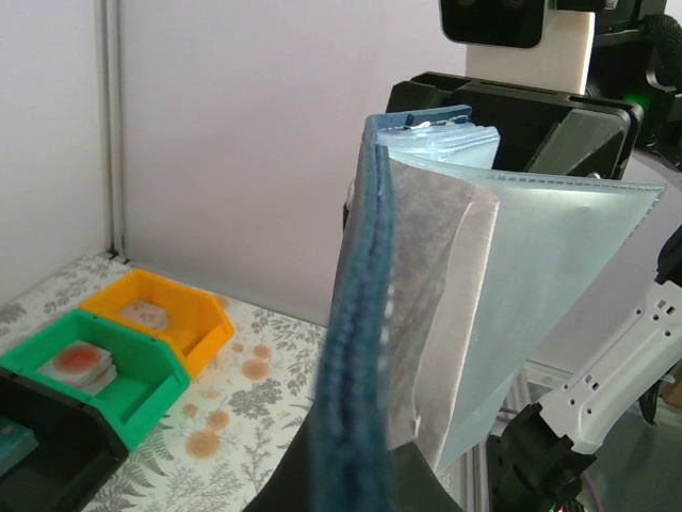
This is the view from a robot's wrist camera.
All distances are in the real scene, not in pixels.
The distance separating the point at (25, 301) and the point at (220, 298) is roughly 299 millimetres.
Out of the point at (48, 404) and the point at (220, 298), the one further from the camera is the point at (220, 298).
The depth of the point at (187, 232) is 881 millimetres.
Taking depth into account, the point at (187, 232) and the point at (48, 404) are 434 millimetres apart.
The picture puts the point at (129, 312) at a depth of 695 millimetres.
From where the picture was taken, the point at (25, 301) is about 722 millimetres away.
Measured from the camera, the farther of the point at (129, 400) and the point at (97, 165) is the point at (97, 165).
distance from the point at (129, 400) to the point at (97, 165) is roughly 435 millimetres
